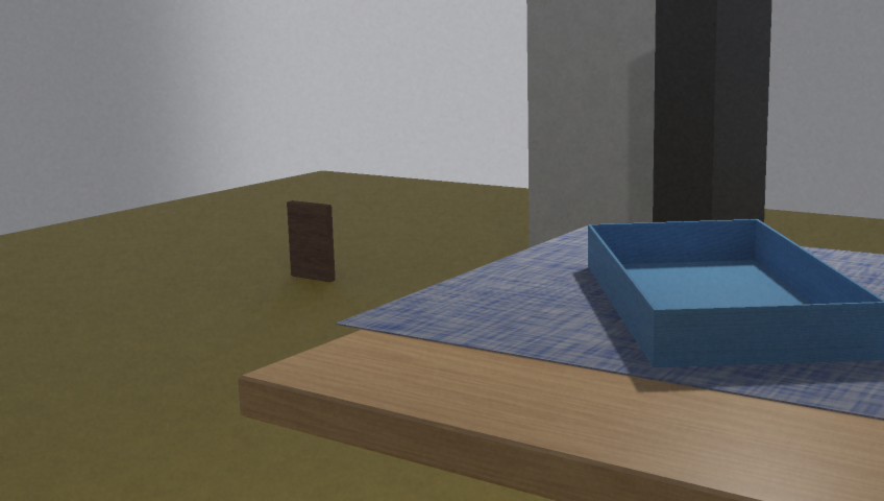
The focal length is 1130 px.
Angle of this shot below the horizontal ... 13 deg
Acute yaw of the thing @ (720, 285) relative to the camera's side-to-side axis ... 89 deg
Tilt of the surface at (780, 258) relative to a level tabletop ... 90 deg
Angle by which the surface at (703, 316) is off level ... 90 deg
